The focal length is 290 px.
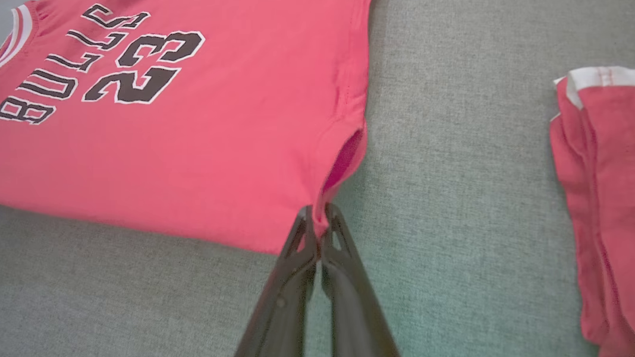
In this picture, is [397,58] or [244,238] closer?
[244,238]

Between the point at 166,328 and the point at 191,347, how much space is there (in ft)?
0.06

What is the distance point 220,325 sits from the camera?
0.16 meters

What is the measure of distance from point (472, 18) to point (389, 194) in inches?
5.95

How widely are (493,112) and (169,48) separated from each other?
9.62 inches

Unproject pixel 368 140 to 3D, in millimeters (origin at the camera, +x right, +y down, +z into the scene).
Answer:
(31, -23, 180)

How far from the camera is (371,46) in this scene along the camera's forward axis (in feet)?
0.69

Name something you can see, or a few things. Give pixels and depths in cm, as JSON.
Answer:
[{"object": "garment", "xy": [172, 102], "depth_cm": 20.5}]

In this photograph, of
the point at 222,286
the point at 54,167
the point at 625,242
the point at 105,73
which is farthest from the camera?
the point at 105,73

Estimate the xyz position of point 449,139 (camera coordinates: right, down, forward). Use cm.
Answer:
(7.7, -2.3, 17.2)

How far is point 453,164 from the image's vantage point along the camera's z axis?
16.6 centimetres

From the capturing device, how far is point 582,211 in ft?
0.46

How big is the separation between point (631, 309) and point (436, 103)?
0.440 feet

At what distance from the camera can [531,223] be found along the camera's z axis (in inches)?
5.83

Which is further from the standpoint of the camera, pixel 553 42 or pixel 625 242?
pixel 553 42

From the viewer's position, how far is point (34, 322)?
18.1 centimetres

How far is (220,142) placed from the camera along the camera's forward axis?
180 millimetres

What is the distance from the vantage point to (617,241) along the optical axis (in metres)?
0.12
